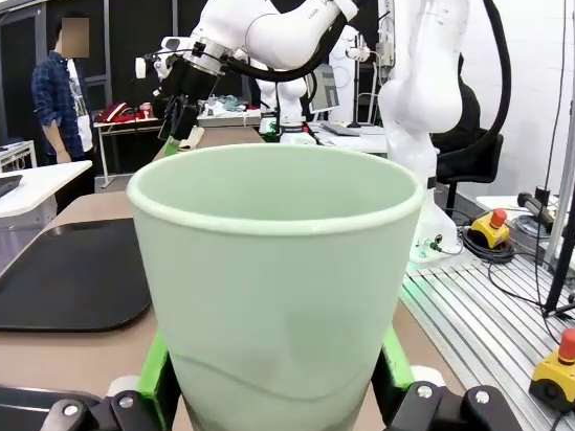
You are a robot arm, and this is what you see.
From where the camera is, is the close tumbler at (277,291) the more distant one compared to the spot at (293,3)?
No
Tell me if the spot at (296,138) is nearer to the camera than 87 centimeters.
No
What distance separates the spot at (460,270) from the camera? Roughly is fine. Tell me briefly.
In this image, the depth of the spot at (460,270) is roughly 79 centimeters.
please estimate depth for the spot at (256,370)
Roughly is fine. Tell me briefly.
Measured from the camera, the spot at (256,370) is 8 centimeters away.
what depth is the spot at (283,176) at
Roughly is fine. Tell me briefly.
The spot at (283,176) appears at a camera distance of 14 centimeters.
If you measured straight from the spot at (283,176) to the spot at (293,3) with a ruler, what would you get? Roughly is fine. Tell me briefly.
The spot at (283,176) and the spot at (293,3) sit about 477 centimeters from each other.
